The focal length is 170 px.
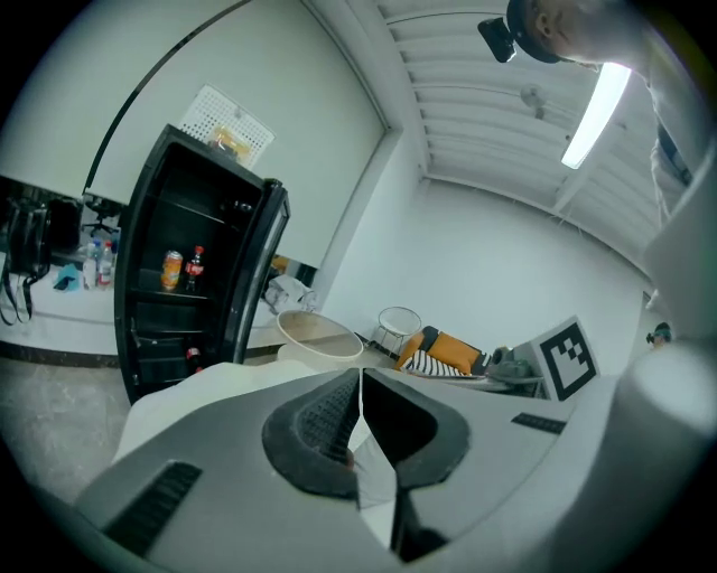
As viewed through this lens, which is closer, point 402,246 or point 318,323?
point 318,323

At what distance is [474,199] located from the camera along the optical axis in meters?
2.001

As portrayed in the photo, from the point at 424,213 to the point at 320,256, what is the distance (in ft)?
5.474

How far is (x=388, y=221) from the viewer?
76.55 inches

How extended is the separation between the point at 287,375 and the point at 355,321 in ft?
5.682

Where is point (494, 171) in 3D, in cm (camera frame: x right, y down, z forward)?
(180.1, -150.8, 166.9)

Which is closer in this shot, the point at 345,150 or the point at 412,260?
the point at 345,150

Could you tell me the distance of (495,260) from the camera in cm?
183.8

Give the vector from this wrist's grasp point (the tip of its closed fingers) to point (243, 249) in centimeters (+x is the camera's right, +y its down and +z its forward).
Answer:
(-38.5, -16.5, 36.8)

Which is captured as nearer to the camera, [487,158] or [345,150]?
[345,150]

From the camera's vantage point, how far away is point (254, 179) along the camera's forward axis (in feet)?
1.392

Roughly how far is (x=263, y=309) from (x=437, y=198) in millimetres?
2586

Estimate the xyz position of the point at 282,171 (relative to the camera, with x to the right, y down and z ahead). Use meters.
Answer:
(-0.520, -0.752, 0.956)

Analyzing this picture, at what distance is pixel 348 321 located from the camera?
2.084m

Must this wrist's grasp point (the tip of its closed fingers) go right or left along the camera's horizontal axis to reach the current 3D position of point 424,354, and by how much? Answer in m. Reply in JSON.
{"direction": "right", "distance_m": 0.681}

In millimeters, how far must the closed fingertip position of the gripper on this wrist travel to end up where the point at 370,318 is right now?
2357

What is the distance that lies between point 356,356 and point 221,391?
0.716 m

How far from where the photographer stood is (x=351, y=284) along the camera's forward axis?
181.8cm

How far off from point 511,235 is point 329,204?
229.7 cm

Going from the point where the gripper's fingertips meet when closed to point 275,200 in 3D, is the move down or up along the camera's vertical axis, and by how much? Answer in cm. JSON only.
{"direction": "up", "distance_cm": 31.4}

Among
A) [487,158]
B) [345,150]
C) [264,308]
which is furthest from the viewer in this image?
[487,158]

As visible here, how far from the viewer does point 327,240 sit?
61.79 inches

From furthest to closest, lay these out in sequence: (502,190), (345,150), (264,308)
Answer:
(502,190) → (345,150) → (264,308)

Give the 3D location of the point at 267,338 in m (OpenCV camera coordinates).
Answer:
(-0.699, 0.413, 1.144)

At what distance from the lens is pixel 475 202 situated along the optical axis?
6.544 feet

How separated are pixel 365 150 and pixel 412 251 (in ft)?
4.593

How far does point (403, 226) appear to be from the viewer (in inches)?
92.99
